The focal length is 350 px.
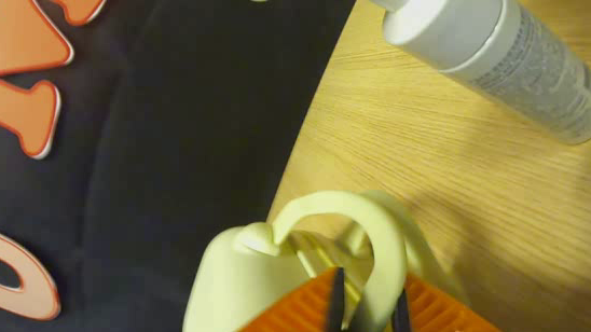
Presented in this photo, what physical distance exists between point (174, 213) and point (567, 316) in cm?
54.8

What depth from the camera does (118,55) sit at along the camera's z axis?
44.7 centimetres

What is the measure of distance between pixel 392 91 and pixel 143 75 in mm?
362

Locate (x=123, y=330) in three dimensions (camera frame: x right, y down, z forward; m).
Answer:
(-0.348, 0.358, 0.535)

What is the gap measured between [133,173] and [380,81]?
401 millimetres

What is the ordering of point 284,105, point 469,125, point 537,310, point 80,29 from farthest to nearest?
point 284,105 → point 80,29 → point 469,125 → point 537,310

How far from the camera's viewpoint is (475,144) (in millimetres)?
242

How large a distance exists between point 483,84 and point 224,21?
464 mm

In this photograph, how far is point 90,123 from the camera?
460mm

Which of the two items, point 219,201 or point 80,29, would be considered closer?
point 80,29

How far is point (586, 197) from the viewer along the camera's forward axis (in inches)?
5.86

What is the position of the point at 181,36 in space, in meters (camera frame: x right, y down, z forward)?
(-0.184, -0.217, 0.477)

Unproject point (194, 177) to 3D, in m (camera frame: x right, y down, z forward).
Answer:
(-0.167, 0.023, 0.553)

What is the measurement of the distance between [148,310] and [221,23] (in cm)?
58.0

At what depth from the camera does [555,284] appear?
15.2 cm

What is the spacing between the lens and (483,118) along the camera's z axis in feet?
0.784

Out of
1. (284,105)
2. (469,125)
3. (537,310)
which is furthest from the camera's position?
(284,105)

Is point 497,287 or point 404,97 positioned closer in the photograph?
point 497,287

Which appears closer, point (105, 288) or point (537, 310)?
point (537, 310)

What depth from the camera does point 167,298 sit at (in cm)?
56.8

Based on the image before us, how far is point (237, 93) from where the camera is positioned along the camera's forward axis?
1.770ft

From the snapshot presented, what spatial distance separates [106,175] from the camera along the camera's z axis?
0.491 m

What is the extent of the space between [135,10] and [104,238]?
0.408 meters
